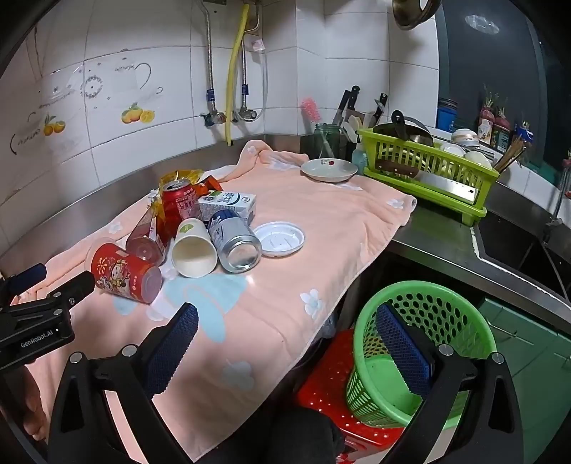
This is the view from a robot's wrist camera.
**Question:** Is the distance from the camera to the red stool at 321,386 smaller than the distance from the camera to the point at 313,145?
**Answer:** yes

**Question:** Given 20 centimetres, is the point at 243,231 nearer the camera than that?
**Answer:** no

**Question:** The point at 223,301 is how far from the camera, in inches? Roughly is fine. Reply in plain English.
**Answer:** The camera is separated from the point at 223,301 by 11 inches.

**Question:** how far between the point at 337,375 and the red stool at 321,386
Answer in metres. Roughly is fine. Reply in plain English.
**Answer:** From the point at 337,375 to the red stool at 321,386 it is 0.05 metres.

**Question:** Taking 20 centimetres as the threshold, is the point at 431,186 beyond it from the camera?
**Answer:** yes

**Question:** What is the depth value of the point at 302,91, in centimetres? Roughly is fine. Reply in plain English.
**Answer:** Measured from the camera, the point at 302,91 is 67 centimetres away.

